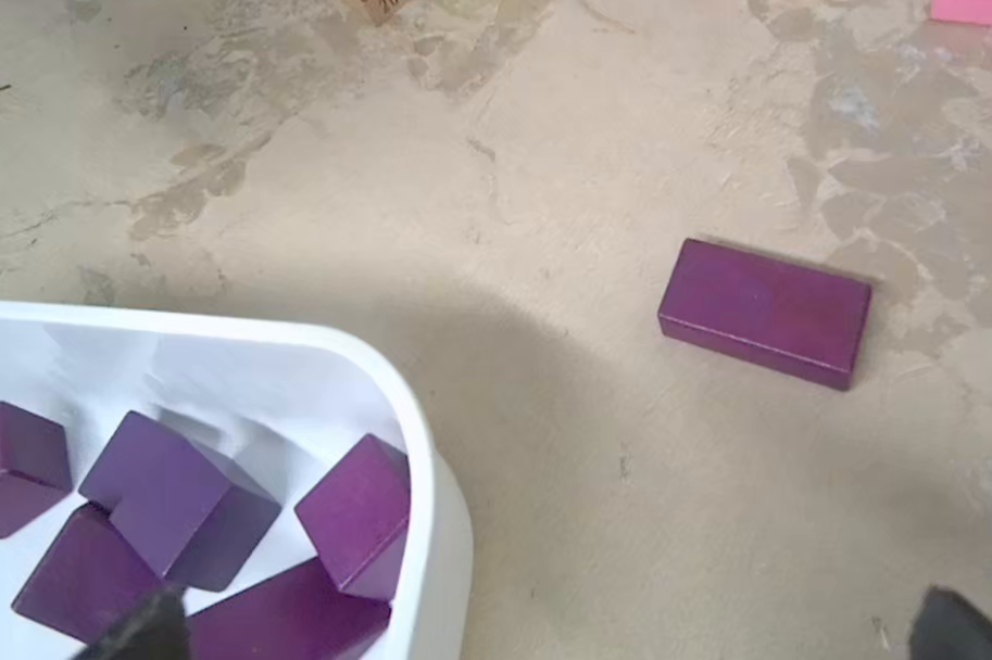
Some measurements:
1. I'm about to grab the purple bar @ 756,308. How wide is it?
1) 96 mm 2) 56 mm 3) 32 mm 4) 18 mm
3
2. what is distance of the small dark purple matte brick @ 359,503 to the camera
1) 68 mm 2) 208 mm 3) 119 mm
2
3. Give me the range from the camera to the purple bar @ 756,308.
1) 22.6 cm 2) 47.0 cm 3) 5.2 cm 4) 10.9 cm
1
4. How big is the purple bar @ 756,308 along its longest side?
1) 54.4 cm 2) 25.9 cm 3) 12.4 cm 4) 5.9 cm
4
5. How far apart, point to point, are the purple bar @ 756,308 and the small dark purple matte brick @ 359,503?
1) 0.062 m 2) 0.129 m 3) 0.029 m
2
